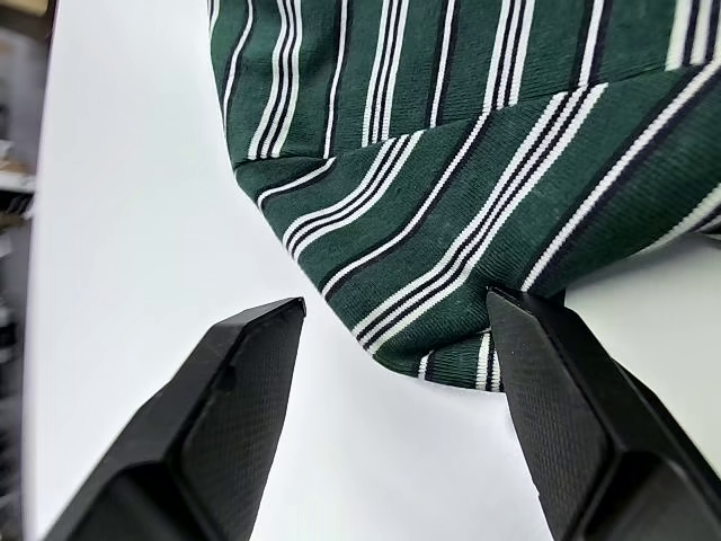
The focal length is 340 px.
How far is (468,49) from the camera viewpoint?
106mm

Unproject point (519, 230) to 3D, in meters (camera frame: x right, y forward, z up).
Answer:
(0.040, 0.093, 0.016)

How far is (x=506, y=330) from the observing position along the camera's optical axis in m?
0.08

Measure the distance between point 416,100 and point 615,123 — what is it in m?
0.06

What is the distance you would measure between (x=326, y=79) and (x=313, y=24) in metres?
0.02

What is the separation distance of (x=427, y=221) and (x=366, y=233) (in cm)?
2.3

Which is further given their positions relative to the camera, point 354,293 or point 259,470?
point 354,293

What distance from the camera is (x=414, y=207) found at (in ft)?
0.38

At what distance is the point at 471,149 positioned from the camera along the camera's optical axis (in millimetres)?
104

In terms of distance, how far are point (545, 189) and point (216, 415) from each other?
9.2 centimetres

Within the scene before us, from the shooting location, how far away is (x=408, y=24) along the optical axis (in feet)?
0.39

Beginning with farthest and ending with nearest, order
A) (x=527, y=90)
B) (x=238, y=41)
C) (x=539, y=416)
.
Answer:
(x=238, y=41), (x=527, y=90), (x=539, y=416)

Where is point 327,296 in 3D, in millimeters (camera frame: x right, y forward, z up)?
(-17, 127, -3)

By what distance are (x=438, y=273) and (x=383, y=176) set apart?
43 mm

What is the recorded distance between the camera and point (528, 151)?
0.09 meters

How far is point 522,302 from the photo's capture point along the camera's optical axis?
0.255 ft

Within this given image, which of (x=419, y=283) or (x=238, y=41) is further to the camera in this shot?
(x=238, y=41)

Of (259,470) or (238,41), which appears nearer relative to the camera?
(259,470)

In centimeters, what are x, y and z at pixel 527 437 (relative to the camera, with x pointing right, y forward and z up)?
(3.4, 7.5, -3.2)

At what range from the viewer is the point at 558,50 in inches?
3.55

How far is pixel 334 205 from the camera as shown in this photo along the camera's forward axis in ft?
0.44

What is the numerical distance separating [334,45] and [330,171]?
0.05 metres

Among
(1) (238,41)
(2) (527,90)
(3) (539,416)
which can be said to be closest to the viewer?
(3) (539,416)
